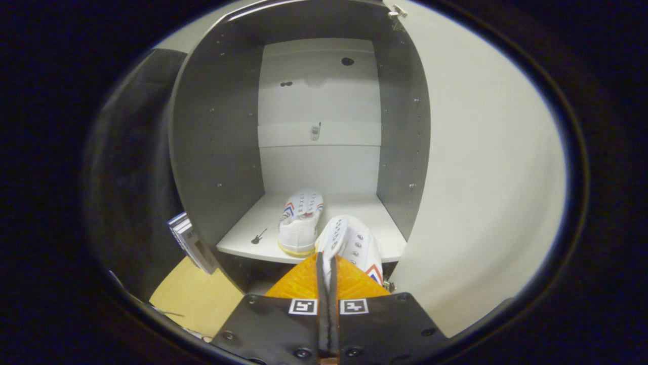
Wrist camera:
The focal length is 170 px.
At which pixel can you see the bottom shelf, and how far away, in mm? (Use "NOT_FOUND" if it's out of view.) column 253, row 233, 280 millimetres
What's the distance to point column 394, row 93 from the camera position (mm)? 274 millimetres
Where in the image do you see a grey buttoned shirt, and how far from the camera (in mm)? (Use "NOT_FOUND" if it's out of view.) NOT_FOUND
